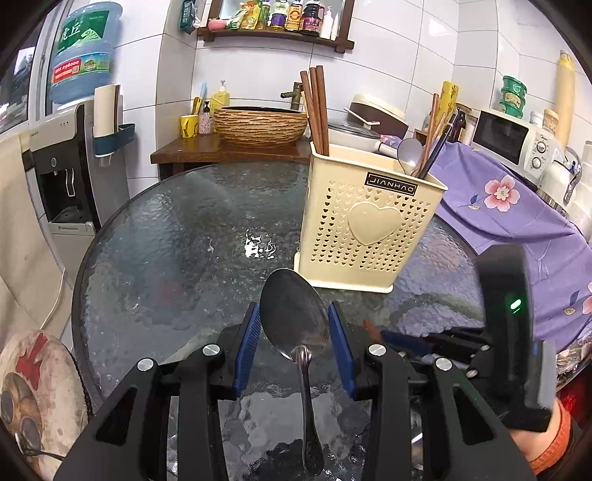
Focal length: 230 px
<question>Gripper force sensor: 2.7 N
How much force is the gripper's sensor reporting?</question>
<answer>The gripper's force sensor is reporting 2.7 N.</answer>
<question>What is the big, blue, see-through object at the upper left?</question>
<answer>A large water bottle on a dispenser</answer>
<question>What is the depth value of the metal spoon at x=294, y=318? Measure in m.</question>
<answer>about 0.12m</answer>
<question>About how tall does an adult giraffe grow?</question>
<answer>An adult giraffe grows to roughly 4.5 to 5.5 metres tall.</answer>
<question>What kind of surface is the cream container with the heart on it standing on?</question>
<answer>A round, textured glass tabletop</answer>
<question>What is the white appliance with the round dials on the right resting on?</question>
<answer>It is resting on a surface covered with a purple flowered cloth.</answer>
